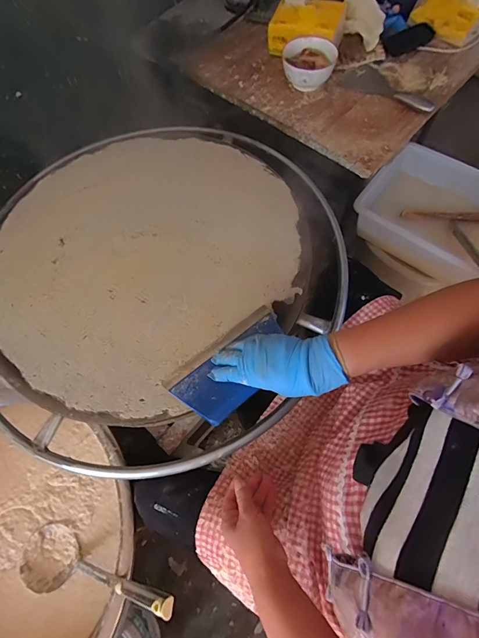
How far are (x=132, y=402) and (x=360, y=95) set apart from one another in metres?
0.82

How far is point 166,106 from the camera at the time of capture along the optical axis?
3.573ft

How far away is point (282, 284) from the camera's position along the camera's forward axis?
566mm

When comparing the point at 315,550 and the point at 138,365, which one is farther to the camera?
the point at 138,365

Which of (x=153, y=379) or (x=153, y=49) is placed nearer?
(x=153, y=379)

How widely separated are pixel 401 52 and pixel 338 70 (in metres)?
0.17

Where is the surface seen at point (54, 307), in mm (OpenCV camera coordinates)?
(-310, -20, 574)

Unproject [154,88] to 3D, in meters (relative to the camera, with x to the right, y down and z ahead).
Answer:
(-0.260, -0.711, 1.050)

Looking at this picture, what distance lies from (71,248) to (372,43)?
85.9cm

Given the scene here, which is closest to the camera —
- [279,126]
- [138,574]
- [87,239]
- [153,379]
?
[153,379]

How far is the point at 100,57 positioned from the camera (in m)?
0.98

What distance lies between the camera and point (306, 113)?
765 mm

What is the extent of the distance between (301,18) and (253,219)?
556 mm

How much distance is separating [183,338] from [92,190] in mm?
370

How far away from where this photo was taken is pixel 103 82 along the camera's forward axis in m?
1.01

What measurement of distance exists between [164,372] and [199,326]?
0.09 m

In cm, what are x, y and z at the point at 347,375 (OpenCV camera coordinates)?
(12.4, 6.5, 39.0)

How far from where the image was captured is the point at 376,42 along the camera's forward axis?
2.715 feet

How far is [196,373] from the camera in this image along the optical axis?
1.617 feet

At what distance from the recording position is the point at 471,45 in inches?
32.94

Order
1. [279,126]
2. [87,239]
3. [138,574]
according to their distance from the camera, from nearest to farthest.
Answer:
[87,239]
[279,126]
[138,574]

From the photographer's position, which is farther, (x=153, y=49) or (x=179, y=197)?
(x=153, y=49)

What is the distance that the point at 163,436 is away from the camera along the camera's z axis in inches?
27.67
